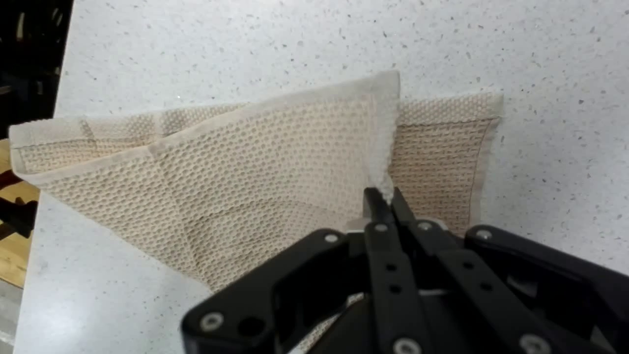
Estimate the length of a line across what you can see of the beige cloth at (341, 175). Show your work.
Real size ~ 28.8 cm
Opposite edges: (81, 212), (486, 155)
Apparent size = sqrt((486 - 81)**2 + (212 - 155)**2) = 409 px
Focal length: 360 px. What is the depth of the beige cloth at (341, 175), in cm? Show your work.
Distance from the camera = focal length * real size / apparent size = 360 * 28.8 / 409 = 25.3 cm
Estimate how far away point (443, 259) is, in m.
0.100
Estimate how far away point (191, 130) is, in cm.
24.6
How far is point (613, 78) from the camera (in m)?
0.209
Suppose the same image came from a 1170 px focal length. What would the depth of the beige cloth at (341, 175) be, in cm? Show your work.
Distance from the camera = focal length * real size / apparent size = 1170 * 28.8 / 409 = 82.4 cm
